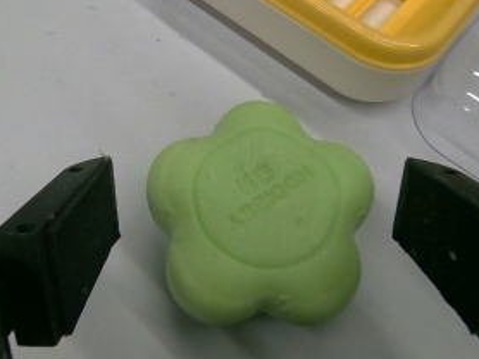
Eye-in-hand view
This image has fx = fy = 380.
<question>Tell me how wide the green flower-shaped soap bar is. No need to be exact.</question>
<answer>Maybe 6 cm.</answer>
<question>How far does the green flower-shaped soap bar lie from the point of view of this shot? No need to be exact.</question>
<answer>Around 10 cm.</answer>
